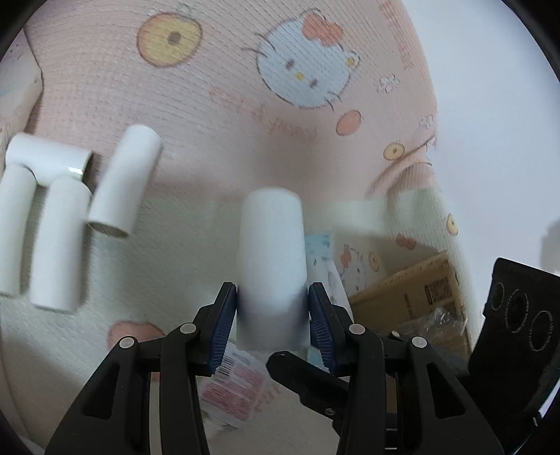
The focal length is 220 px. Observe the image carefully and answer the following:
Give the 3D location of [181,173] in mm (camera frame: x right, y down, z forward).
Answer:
(-108, -68, 223)

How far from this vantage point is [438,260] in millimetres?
207

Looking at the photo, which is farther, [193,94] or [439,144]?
[439,144]

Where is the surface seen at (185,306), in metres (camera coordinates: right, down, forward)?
(-0.080, 0.064, 0.171)

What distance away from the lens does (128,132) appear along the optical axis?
15.0cm

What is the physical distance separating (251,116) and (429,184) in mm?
468

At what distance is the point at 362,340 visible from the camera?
0.072 metres

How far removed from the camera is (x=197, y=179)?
9.36 inches

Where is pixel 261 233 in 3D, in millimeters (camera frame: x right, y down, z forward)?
(-9, 0, 128)

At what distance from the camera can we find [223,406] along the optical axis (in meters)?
0.139

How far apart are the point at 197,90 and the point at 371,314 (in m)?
0.356

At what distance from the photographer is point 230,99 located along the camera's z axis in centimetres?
22.2

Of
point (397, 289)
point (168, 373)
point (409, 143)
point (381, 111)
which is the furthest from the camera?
point (409, 143)

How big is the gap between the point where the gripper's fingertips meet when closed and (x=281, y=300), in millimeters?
17

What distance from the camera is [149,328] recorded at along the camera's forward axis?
0.454 feet

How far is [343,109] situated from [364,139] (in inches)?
5.48

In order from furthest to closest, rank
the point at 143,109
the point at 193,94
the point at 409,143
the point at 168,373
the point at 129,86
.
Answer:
the point at 409,143, the point at 193,94, the point at 143,109, the point at 129,86, the point at 168,373

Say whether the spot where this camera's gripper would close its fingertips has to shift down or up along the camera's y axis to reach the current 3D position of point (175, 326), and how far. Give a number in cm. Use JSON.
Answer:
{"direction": "down", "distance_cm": 4.4}

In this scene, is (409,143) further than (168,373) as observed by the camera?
Yes

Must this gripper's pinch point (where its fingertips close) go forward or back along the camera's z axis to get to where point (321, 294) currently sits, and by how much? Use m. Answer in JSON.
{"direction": "back", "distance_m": 0.021}

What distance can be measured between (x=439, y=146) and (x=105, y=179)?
0.784 meters

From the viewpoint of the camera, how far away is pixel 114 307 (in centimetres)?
12.5

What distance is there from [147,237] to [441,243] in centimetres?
58.8

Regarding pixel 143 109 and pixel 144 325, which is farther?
pixel 143 109

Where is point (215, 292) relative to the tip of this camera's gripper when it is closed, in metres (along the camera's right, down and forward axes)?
(-0.059, 0.022, 0.067)

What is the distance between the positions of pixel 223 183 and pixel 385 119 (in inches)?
17.23

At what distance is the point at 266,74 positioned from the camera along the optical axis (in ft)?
0.737
